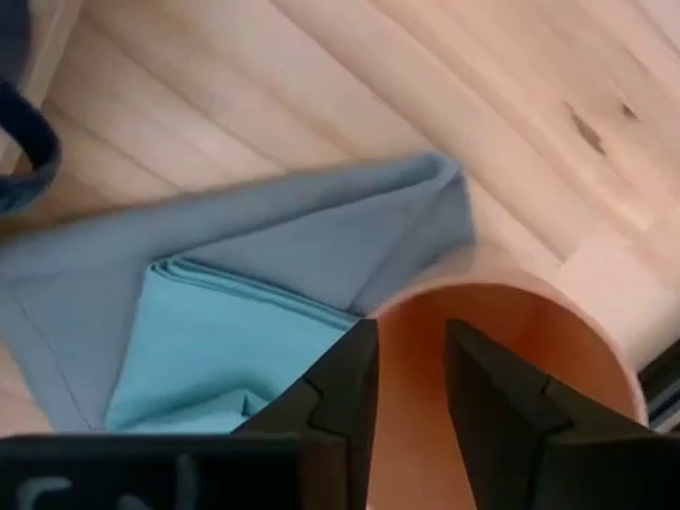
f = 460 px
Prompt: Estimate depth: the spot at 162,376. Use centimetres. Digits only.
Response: 24.9

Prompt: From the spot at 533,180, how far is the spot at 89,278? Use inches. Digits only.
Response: 8.8

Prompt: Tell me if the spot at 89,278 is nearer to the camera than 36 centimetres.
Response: Yes

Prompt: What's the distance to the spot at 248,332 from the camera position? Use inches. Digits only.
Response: 9.4

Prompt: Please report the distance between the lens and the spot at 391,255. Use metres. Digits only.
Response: 0.235

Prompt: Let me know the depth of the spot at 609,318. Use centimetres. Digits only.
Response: 25.3

